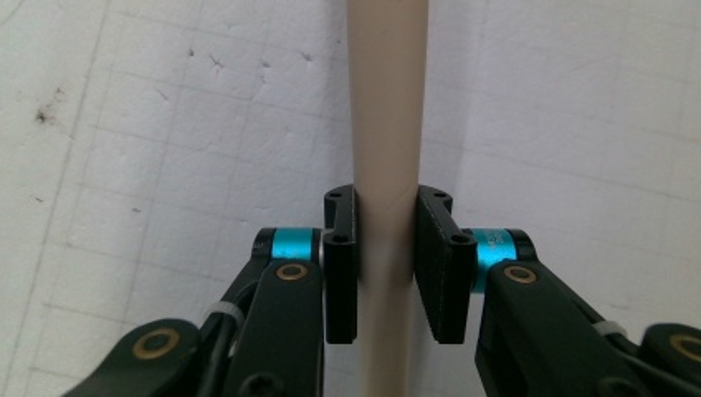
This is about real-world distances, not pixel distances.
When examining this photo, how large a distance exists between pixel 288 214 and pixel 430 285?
5.6 cm

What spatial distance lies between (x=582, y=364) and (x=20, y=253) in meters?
0.15

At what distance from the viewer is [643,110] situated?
0.12 metres

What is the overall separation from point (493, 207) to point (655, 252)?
0.06 metres

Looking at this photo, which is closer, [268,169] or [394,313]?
[394,313]

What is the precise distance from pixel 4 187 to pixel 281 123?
92 millimetres

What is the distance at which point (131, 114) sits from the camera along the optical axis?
11.8 cm

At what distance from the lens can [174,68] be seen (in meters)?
0.12

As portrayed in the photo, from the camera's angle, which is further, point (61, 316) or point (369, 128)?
point (61, 316)

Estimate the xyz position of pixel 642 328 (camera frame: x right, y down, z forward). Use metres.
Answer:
(0.096, 0.043, 0.118)

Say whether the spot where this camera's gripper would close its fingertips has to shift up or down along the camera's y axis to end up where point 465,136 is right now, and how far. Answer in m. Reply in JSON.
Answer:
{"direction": "up", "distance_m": 0.028}

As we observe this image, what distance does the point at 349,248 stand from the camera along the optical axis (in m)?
0.07

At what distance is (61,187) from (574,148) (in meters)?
0.17

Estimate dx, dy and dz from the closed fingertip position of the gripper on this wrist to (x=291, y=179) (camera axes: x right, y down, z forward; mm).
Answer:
(-29, -14, 4)

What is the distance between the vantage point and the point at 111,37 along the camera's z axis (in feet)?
0.39

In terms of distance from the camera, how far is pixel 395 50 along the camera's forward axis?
0.08 metres

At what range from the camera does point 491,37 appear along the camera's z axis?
0.398ft

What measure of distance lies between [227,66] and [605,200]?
0.13 m

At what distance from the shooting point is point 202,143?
0.12m

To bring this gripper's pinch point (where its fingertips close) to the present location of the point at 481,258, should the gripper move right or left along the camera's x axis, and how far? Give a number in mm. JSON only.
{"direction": "right", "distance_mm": 17}

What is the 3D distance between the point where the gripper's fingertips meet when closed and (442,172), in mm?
27

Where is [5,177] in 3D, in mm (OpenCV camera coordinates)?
(-112, -7, 116)

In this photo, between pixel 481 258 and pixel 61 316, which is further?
pixel 61 316

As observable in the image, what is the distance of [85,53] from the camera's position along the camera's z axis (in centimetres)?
11.8

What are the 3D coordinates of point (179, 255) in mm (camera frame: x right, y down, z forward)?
(-55, 18, 116)
